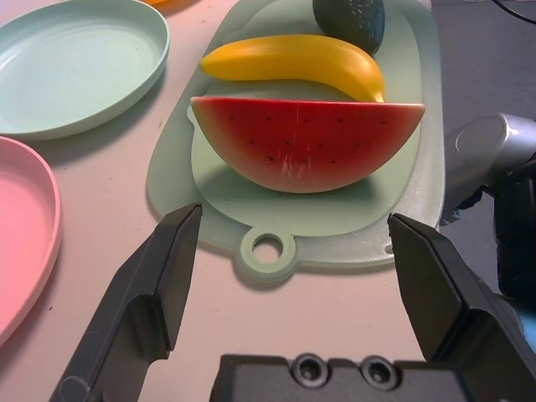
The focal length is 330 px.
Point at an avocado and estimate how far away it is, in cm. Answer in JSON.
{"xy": [354, 21], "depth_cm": 28.4}
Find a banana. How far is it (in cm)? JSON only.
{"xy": [327, 60], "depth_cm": 26.0}
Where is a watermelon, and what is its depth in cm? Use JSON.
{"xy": [289, 146], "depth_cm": 19.4}
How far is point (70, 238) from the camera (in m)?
0.233
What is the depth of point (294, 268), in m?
0.200
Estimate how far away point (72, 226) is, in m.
0.238
